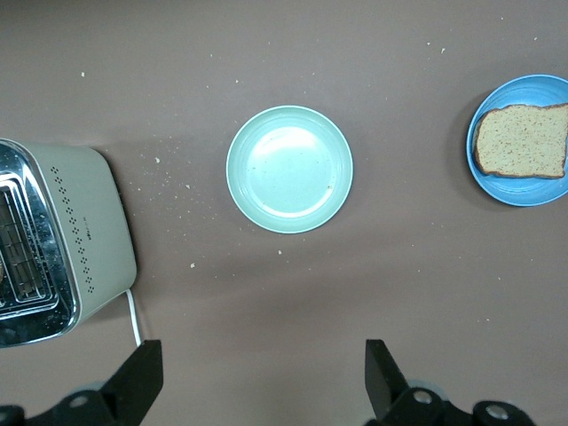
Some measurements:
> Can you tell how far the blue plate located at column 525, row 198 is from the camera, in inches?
21.6
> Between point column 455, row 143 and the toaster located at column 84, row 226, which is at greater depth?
point column 455, row 143
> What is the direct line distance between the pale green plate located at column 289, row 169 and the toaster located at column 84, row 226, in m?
0.304
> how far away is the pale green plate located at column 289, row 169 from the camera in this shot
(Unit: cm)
55.4
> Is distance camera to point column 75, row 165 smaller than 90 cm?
yep
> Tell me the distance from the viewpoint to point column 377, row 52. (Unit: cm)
52.9
